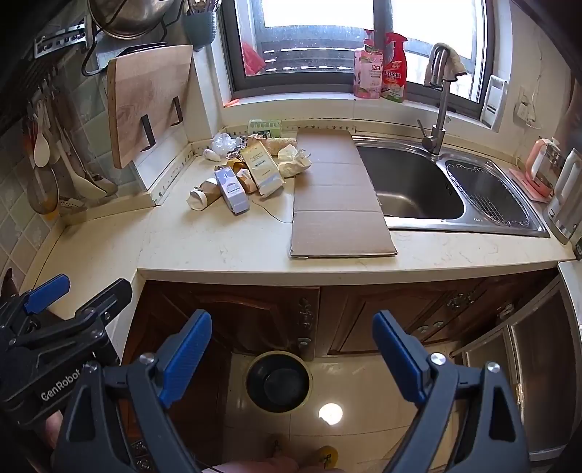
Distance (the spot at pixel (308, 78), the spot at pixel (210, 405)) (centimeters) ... 126.0
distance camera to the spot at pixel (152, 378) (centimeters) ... 6.3
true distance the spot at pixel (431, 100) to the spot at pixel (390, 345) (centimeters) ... 97.2
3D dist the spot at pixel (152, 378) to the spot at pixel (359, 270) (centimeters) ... 29.9
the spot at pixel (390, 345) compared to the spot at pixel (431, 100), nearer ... spot at pixel (390, 345)
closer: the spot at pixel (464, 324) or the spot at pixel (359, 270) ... spot at pixel (359, 270)
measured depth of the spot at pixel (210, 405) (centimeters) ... 63.7
